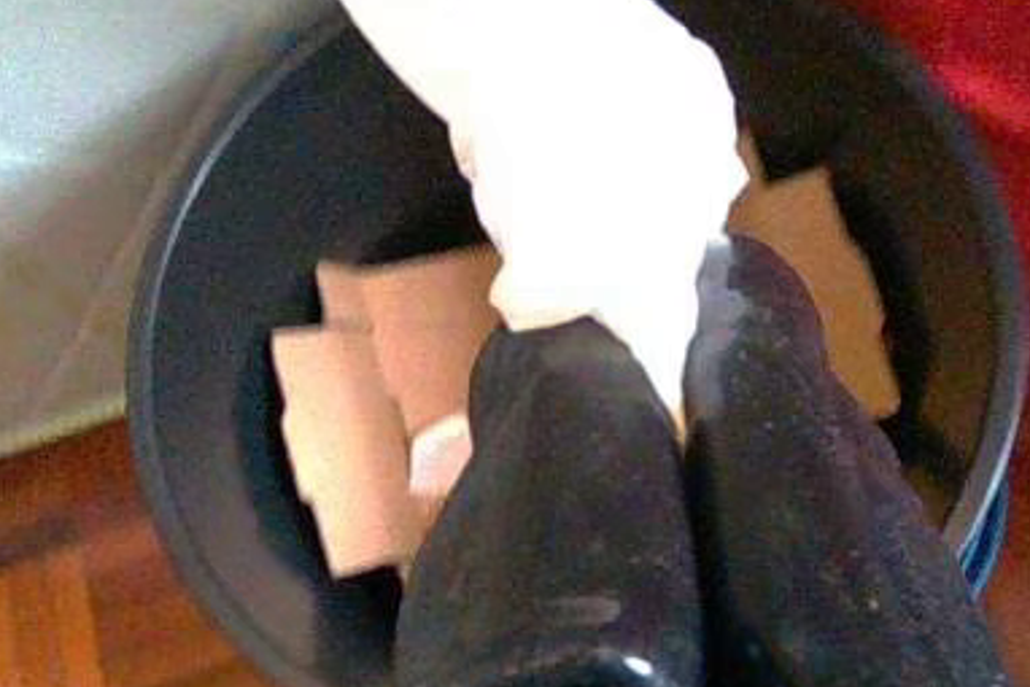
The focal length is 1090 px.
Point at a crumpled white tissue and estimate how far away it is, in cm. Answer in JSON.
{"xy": [543, 103], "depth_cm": 8.7}
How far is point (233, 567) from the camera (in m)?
0.376
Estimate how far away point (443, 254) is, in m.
0.507
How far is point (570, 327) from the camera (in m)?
0.075
